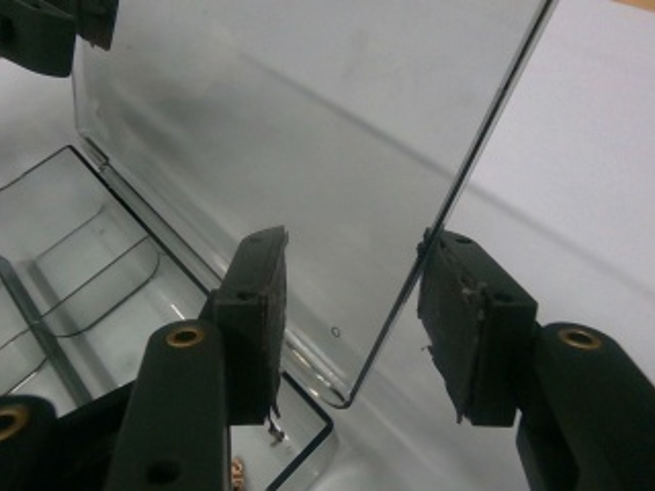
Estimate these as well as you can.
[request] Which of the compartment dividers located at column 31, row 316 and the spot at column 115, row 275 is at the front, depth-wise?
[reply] The closer one is the compartment dividers located at column 31, row 316.
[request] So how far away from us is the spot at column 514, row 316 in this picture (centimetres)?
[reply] The depth is 8 cm.
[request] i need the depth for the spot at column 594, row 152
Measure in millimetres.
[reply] Looks like 229 mm.
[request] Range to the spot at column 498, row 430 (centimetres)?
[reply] It's about 16 cm away.
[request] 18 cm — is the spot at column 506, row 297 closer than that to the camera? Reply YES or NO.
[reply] YES
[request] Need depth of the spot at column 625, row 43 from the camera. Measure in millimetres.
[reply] The spot at column 625, row 43 sits about 273 mm away.
